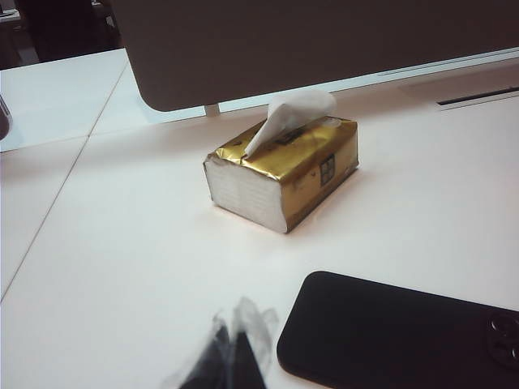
- the black phone seen at x=355, y=334 side-to-side offset from the jaws: right by 6 cm
- remaining stroke from the gripper tips to the black phone seen at x=355, y=334: 10 cm
- range to the tissue box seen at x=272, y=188 from gripper tips: 22 cm
